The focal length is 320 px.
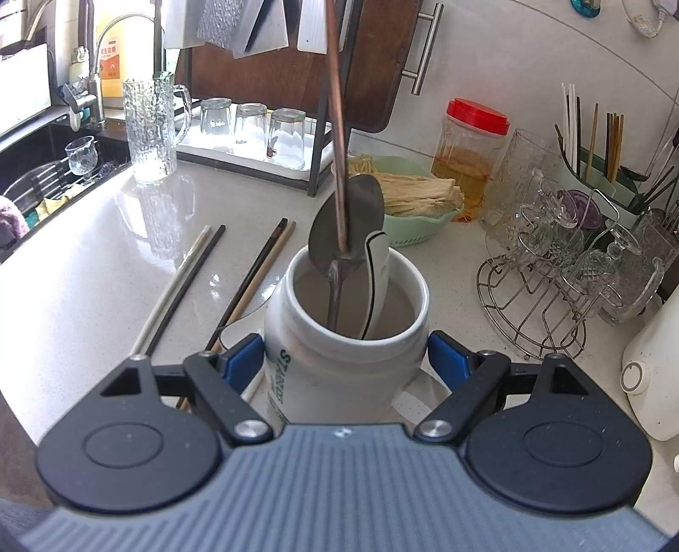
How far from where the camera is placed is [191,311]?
25.8 cm

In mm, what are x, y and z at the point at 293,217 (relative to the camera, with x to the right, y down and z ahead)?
(-65, -61, 385)

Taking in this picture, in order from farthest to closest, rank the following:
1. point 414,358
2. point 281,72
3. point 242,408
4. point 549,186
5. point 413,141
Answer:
point 413,141 → point 281,72 → point 549,186 → point 414,358 → point 242,408

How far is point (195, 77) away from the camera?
431 millimetres

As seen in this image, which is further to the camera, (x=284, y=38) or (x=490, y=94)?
(x=490, y=94)

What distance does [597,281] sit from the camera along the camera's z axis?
0.934 ft

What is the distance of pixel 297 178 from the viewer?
1.380 feet

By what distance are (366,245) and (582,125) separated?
47.6 centimetres

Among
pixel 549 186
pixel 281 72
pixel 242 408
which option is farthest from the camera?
pixel 281 72

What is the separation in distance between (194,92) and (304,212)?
326 millimetres

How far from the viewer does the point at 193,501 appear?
0.035 metres

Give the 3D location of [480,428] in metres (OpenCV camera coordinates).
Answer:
(0.028, 0.033, 0.054)

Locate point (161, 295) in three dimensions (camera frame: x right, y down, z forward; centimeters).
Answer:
(-17.2, 2.7, 25.7)

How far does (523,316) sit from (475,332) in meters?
0.079

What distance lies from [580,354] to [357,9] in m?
0.507

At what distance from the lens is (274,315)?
126 mm

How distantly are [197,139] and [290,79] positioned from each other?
0.192m

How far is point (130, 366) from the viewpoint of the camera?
7.1 cm

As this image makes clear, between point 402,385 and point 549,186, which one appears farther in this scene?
point 549,186

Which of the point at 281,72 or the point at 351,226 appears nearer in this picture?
the point at 351,226

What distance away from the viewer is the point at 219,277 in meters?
0.292

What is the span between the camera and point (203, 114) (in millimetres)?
445

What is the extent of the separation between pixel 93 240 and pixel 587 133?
714 mm
